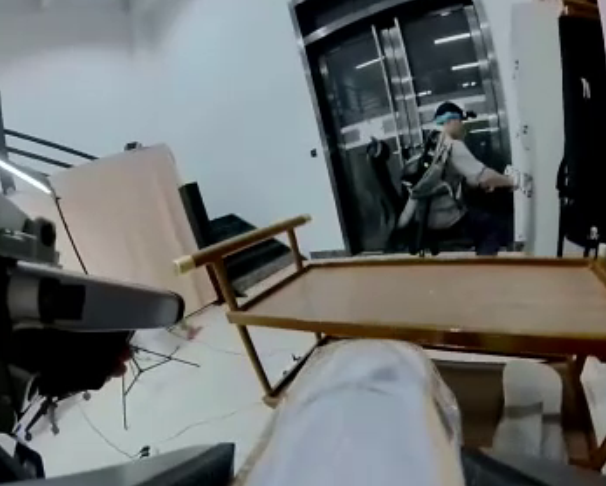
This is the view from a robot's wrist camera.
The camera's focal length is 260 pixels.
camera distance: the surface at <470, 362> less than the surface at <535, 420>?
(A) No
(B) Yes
A
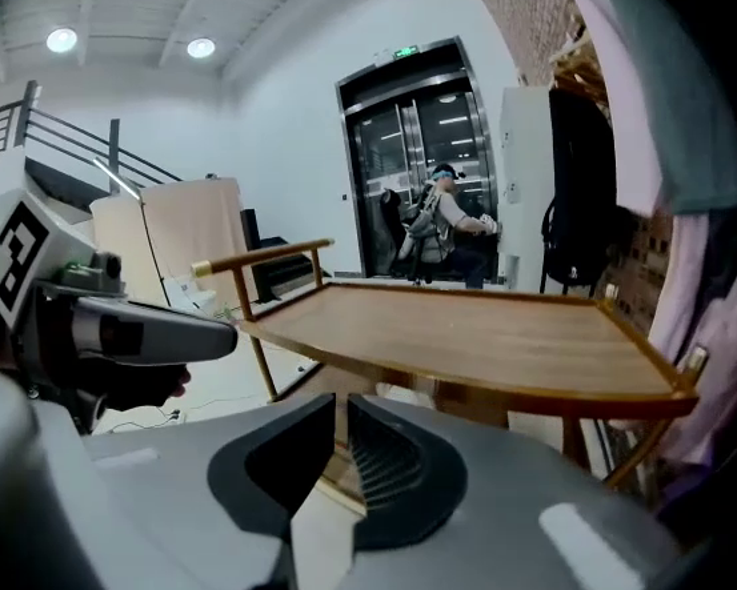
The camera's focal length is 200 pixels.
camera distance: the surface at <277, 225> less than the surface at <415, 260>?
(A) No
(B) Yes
A
